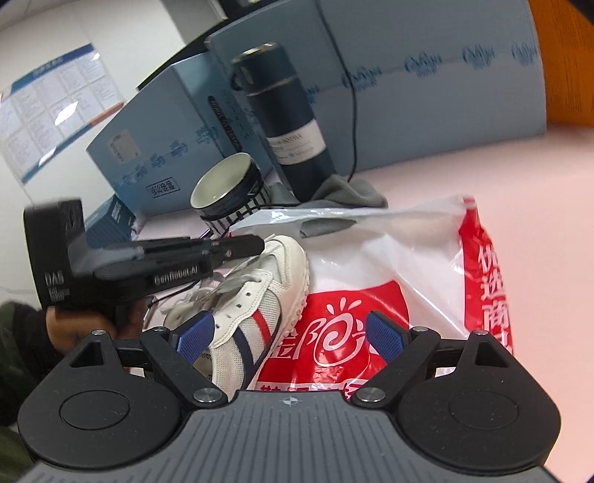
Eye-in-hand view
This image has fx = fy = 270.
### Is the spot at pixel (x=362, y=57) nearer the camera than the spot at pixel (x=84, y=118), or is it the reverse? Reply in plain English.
In the comparison between the spot at pixel (x=362, y=57) and the spot at pixel (x=84, y=118), the closer to the camera is the spot at pixel (x=362, y=57).

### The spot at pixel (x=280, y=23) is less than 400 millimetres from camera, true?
yep

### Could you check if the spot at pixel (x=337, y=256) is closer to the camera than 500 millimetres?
yep

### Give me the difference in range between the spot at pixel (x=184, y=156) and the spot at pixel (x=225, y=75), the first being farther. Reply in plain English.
The camera's distance to the spot at pixel (x=184, y=156) is greater than its distance to the spot at pixel (x=225, y=75) by 156 millimetres.

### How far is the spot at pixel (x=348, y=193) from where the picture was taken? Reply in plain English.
The spot at pixel (x=348, y=193) sits 291 millimetres from the camera.

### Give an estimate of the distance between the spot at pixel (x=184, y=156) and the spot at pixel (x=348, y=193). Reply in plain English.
The distance from the spot at pixel (x=184, y=156) to the spot at pixel (x=348, y=193) is 353 millimetres.

